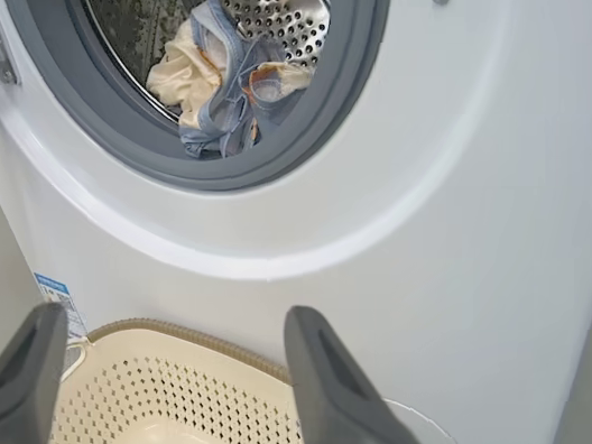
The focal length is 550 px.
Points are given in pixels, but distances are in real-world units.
Q1. What's the length of the vector from pixel [37, 269] to pixel [221, 76]?
A1. Roughly 36.9 centimetres in a straight line.

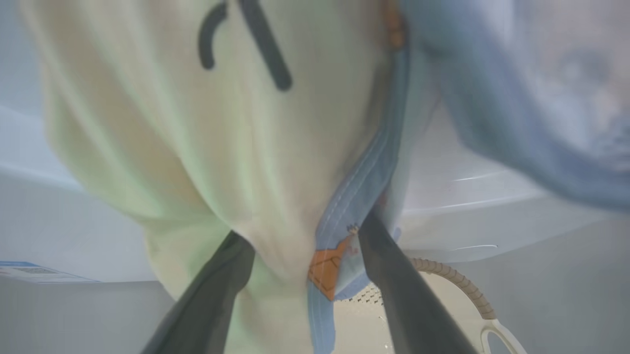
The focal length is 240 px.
Q2. What's the length of the vector from pixel [510, 265] to pixel [528, 280]?
A2. Roughly 3.2 centimetres in a straight line.

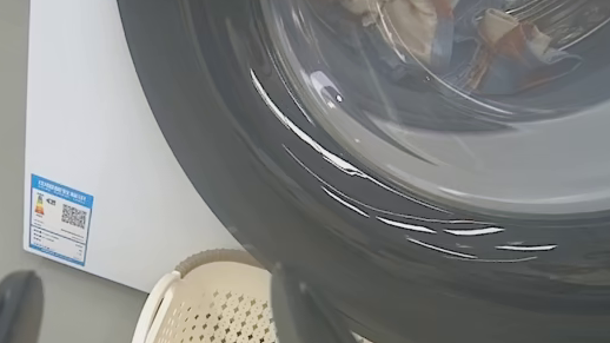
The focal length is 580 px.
Q3. What's the length of the vector from pixel [216, 232] to pixel [252, 297]?
A3. Roughly 7.1 centimetres in a straight line.

